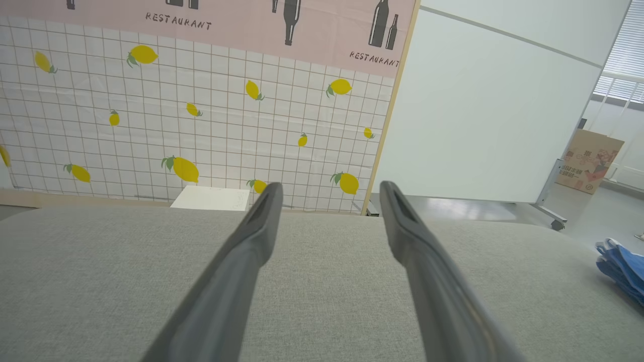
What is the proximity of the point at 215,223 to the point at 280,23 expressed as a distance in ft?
2.032

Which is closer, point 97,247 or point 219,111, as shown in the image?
point 97,247

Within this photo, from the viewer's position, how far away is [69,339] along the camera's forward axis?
0.610 ft

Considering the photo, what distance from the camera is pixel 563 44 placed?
1035mm

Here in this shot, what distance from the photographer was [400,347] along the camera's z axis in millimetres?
224

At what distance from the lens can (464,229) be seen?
0.474m

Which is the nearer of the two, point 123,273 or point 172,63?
point 123,273

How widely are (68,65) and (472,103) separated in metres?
1.452

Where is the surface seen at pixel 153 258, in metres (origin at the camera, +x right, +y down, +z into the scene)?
(-0.194, 0.102, 0.280)

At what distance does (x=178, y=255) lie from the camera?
28.9cm

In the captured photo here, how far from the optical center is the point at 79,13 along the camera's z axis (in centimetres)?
61.9

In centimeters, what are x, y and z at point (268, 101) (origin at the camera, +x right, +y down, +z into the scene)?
(-16.6, -22.5, 79.3)

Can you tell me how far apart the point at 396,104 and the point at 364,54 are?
31.5cm

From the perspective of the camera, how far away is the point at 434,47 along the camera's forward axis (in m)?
0.958

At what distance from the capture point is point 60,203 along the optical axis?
2.674 ft

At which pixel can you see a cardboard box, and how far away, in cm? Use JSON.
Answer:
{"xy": [586, 160], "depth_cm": 188.1}

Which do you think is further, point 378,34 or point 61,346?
point 378,34

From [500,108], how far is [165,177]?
142.7 cm
